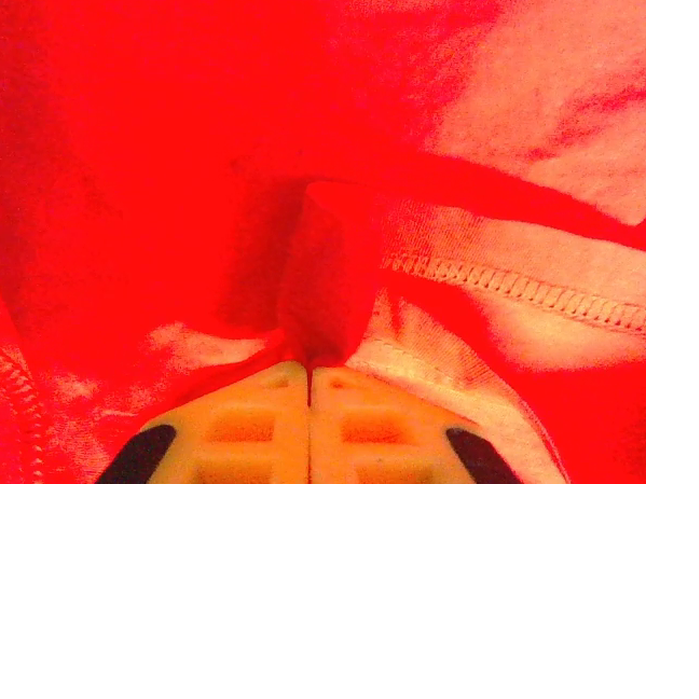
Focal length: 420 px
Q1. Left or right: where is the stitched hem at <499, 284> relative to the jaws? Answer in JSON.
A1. {"estimate": "right"}

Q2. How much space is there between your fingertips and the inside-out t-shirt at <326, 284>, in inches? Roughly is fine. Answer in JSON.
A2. {"estimate_in": 1}

